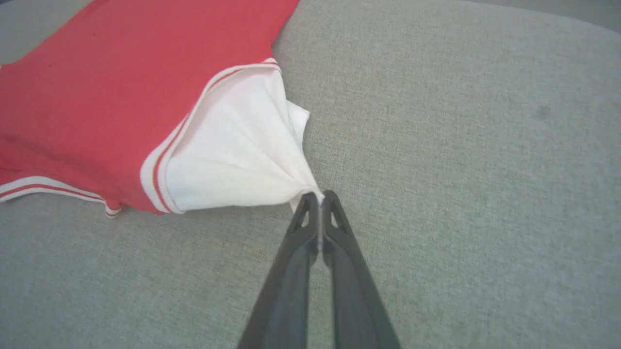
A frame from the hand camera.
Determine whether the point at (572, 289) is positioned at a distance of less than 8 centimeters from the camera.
No
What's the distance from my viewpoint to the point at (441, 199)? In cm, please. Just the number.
16.5
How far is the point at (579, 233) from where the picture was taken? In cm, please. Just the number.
15.1
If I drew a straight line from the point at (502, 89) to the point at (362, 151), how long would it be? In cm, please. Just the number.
13.2
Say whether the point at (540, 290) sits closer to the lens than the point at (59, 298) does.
Yes
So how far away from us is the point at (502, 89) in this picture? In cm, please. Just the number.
19.6
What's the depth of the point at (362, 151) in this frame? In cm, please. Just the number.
18.2
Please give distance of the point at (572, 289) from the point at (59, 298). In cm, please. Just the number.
35.9
